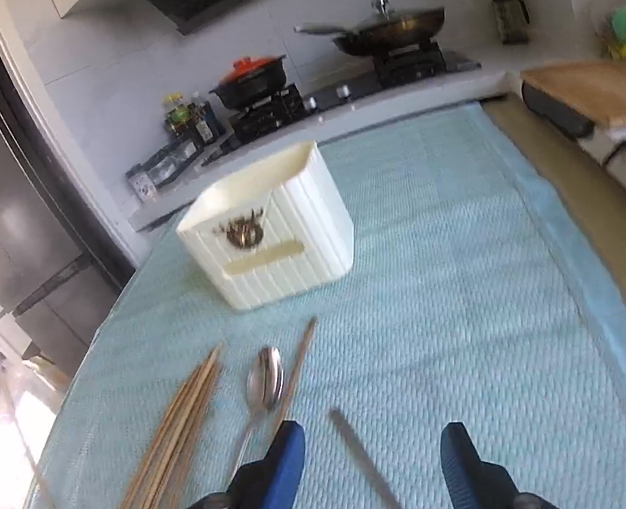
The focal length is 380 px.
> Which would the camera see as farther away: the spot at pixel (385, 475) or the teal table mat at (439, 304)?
teal table mat at (439, 304)
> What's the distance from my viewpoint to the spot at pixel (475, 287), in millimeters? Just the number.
308
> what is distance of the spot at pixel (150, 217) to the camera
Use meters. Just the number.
1.002
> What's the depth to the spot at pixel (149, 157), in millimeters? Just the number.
1156
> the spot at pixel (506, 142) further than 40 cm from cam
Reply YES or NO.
YES
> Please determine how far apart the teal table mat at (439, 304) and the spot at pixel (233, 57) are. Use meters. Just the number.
1.279
